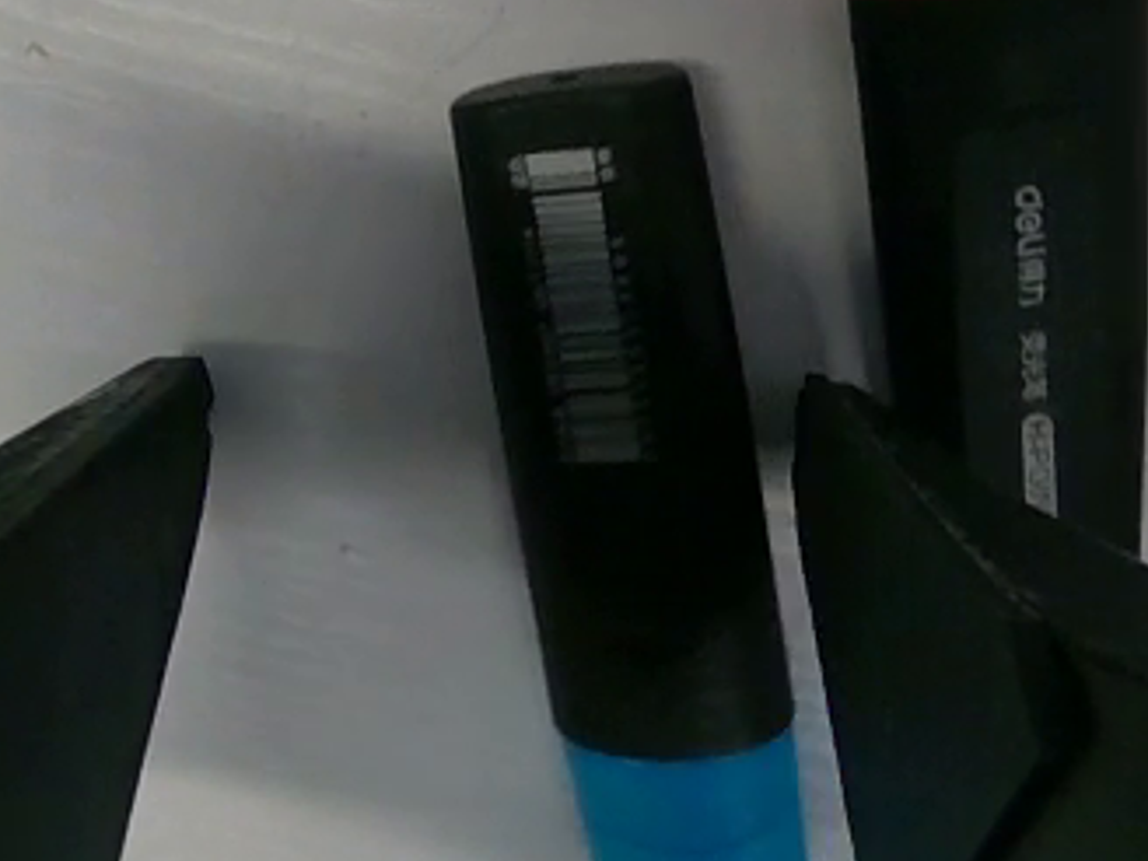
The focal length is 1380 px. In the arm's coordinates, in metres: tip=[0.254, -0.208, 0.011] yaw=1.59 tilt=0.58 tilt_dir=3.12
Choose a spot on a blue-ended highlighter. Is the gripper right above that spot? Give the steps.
Blue-ended highlighter: pixel (610, 341)
Where the gripper would land: (490, 404)
Gap right in the picture ~ 0.012 m
Gap up in the picture ~ 0.014 m
Picture right, in the arm's axes = (cos(yaw), sin(yaw)) = (cos(1.59), sin(1.59)) = (-0.019, 1.000)
Picture up, in the arm's axes = (-sin(yaw), cos(yaw)) = (-1.000, -0.019)
Move = gap right * picture right + gap up * picture up = 0.012 * (-0.019, 1.000) + 0.014 * (-1.000, -0.019) = (-0.014, 0.012) m
New position = tip + move = (0.254, -0.208) + (-0.014, 0.012) = (0.240, -0.196) m
Length of the move = sqrt((-0.014)**2 + 0.012**2) = 0.018 m
Lined up (within 0.02 m)? 0.018 < 0.02, so yes
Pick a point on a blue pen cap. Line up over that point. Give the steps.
Blue pen cap: pixel (698, 834)
Where the gripper would land: (490, 404)
Gap right in the picture ~ 0.022 m
Gap up in the picture ~ -0.043 m
Picture right, in the arm's axes = (cos(yaw), sin(yaw)) = (cos(1.59), sin(1.59)) = (-0.019, 1.000)
Picture up, in the arm's axes = (-sin(yaw), cos(yaw)) = (-1.000, -0.019)
Move = gap right * picture right + gap up * picture up = 0.022 * (-0.019, 1.000) + (-0.043) * (-1.000, -0.019) = (0.043, 0.023) m
New position = tip + move = (0.254, -0.208) + (0.043, 0.023) = (0.297, -0.185) m
Length of the move = sqrt(0.043**2 + 0.023**2) = 0.049 m
Already lined up (within 0.02 m)? 0.049 >= 0.02, so no
